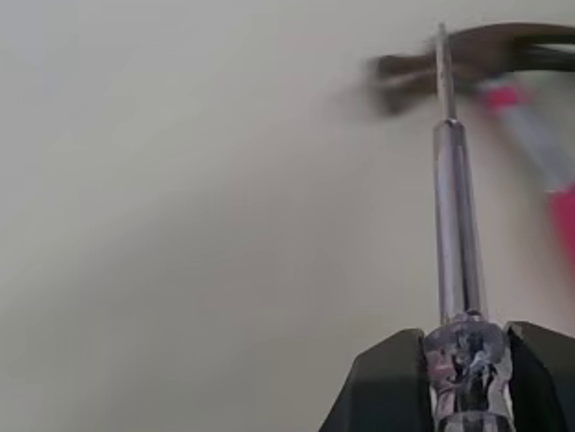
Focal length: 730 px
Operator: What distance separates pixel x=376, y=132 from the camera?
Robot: 228 millimeters.
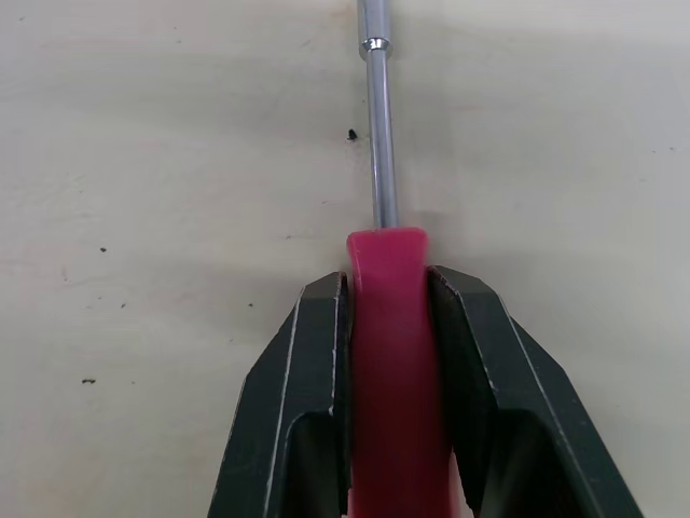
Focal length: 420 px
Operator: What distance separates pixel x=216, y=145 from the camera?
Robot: 110 millimeters.
